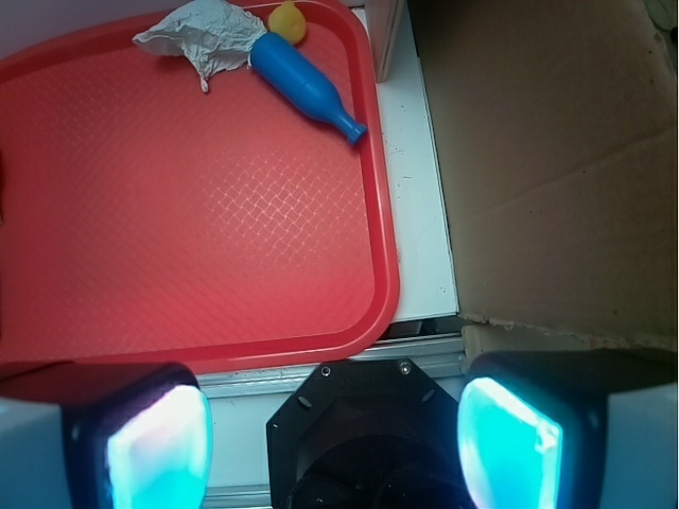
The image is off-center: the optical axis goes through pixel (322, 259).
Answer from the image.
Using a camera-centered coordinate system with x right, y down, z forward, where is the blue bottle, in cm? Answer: [-1.2, -13.2, 26.4]
